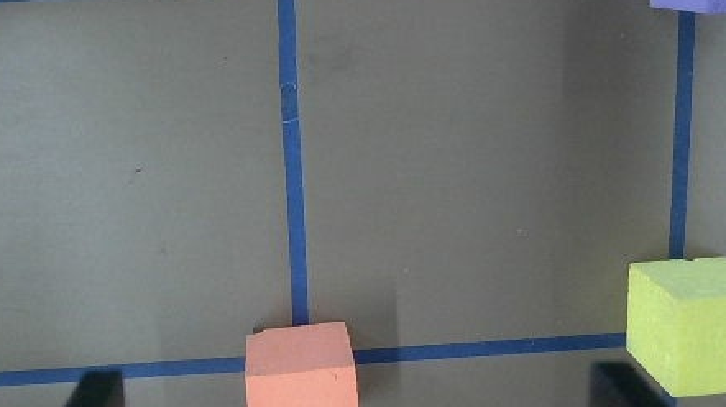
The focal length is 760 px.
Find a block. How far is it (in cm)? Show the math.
Position in the image: (703, 337)
Edges: (705, 258), (705, 394)
Span in the image = 394 - 258 = 136 px
Actual span ≈ 8.3 cm
Distance = focal length × actual span / span in the image = 760 × 8.3 / 136 = 46.4 cm
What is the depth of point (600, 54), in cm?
45.4
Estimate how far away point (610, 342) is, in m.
0.487
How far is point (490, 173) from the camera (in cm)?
46.5
